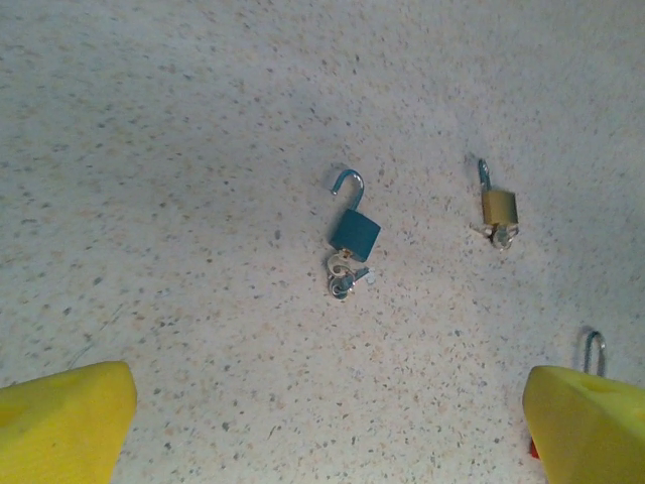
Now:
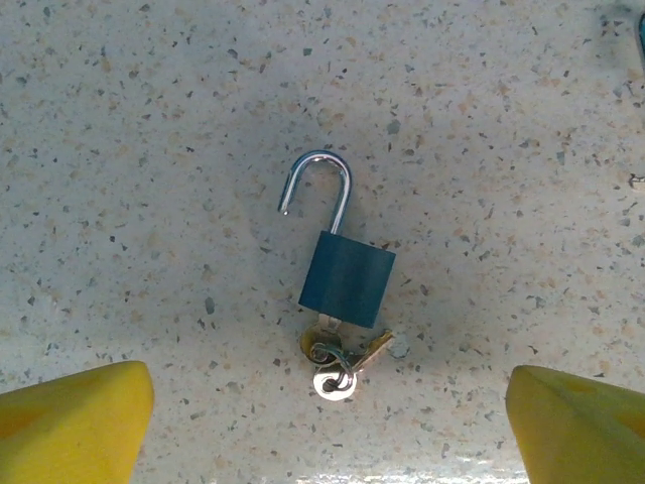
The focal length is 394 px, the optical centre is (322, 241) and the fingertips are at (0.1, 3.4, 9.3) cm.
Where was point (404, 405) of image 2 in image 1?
[369, 309]
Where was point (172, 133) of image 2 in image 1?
[273, 137]
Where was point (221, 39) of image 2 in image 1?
[307, 101]
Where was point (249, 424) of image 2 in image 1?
[288, 306]
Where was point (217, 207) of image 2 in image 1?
[291, 183]
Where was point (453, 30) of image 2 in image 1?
[411, 139]
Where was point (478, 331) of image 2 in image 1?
[406, 278]
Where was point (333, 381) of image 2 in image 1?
[339, 288]
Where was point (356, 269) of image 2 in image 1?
[363, 230]
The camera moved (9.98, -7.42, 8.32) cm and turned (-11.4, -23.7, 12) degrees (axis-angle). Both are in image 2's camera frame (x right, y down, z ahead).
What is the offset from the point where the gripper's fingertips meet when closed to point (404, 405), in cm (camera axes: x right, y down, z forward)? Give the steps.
Match in image 1: (369, 309)
Lens distortion: small
Corrected for the turn = (369, 309) rotated by (11.4, 23.7, -12) degrees = (559, 202)
Shift in y = 202 - 405 = -203 px
Pixels from centre = 202 - 241 = -39 px
Depth = (focal length * move down - pixels from centre * move ahead) / shift = (394 * (-7.42) - (-39) * 8.32) / (-203) = (-2923.48 - (-324.48)) / (-203) = -2599 / (-203) = 12.8 cm
Right of the camera = (x - centre x) * depth / focal length = (404 - 322) * 12.8 / 394 = 2.7 cm
Down from the camera = (y - centre y) * depth / focal length = (405 - 241) * 12.8 / 394 = 5.3 cm
From the fingertips = (right, down, depth) - fingertips = (2.7, 5.3, 12.8) - (0.1, 3.4, 9.3) = (2.6, 1.9, 3.5) cm
Between the fingers? no
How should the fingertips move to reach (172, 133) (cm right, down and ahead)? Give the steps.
Match in image 1: (273, 137)
Lens distortion: small
Corrected for the turn = (273, 137) rotated by (11.4, 23.7, -12) degrees = (409, 39)
Shift in x = 409 - 172 = 237 px
Pixels from centre = 409 - 322 = 87 px
Depth = (focal length * move right - pixels from centre * move ahead) / shift = (394 * 9.98 - 87 * 8.32) / 237 = (3932.12 - 723.84) / 237 = 3208.28 / 237 = 13.5 cm
Right of the camera = (x - centre x) * depth / focal length = (172 - 322) * 13.5 / 394 = -5.1 cm
Down from the camera = (y - centre y) * depth / focal length = (133 - 241) * 13.5 / 394 = -3.7 cm
From the fingertips = (right, down, depth) - fingertips = (-5.1, -3.7, 13.5) - (0.1, 3.4, 9.3) = (-5.2, -7.1, 4.2) cm
Between the fingers? no
